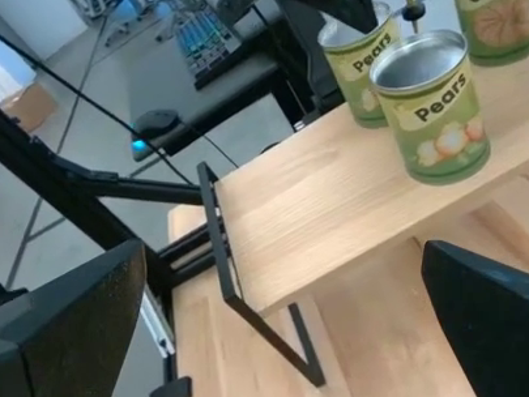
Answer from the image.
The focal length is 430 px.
The can seen at (x=419, y=73): how far in front of the fingers, along the direction the hand points?
[1] 201 mm
[2] 709 mm
[3] 377 mm
[4] 107 mm
1
left or right to line up w/ the can seen at (x=419, y=73)?
[1] right
[2] left
1
For pointing straight at the can seen at (x=419, y=73), is the needed shift up or down in the camera frame?
[1] down
[2] up
2
